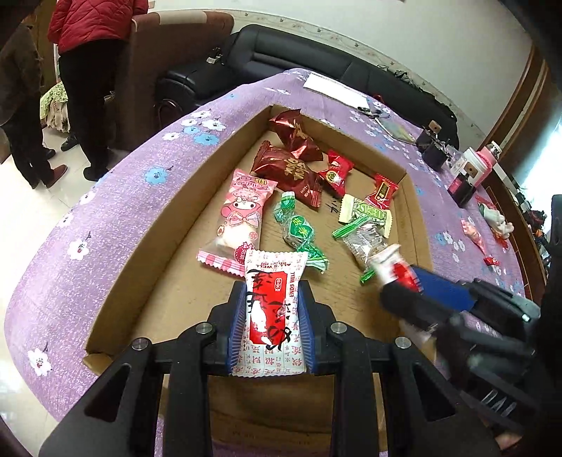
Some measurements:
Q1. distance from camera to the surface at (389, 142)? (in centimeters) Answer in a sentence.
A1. Measured from the camera, the surface at (389, 142) is 37.7 cm away.

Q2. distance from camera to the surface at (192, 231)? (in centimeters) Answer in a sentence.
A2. Measured from the camera, the surface at (192, 231) is 15.2 cm away.

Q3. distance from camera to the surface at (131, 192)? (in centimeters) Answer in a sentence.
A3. Measured from the camera, the surface at (131, 192) is 14.9 cm away.

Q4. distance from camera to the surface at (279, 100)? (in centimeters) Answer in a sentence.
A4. Measured from the camera, the surface at (279, 100) is 32.3 cm away.

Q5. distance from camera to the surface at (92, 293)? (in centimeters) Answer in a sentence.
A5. Measured from the camera, the surface at (92, 293) is 10.0 cm away.

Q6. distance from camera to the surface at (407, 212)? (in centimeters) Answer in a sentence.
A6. Measured from the camera, the surface at (407, 212) is 21.4 cm away.

